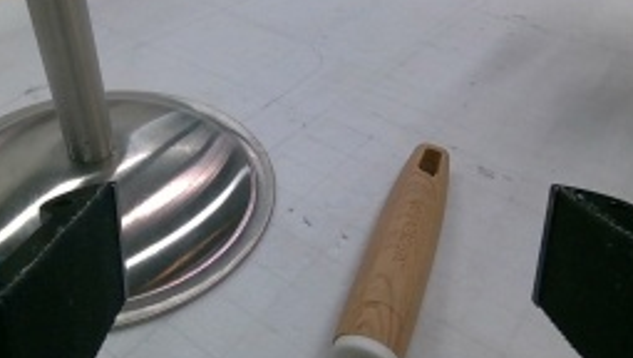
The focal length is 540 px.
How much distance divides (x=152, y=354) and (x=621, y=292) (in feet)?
0.439

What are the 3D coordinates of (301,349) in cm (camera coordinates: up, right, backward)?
(-5.5, -0.5, -17.4)

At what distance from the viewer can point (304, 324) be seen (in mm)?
181

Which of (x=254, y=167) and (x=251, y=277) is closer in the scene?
(x=251, y=277)

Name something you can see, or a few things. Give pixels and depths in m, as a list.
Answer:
- strainer (398, 254): 0.184 m

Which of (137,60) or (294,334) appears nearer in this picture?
(294,334)

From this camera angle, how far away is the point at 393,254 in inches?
7.24

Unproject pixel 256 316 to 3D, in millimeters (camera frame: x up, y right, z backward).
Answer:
(-47, -20, -181)

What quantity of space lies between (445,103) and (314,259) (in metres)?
0.142

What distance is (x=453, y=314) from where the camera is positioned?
0.191 m

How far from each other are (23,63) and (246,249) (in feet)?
0.633

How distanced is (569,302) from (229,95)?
0.225 meters

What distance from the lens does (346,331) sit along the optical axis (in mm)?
159

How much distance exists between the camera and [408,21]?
1.264 feet

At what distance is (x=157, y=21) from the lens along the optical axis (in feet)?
1.156

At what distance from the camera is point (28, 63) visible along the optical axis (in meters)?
0.297

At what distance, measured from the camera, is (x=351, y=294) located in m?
0.175

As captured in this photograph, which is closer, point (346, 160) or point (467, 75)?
point (346, 160)
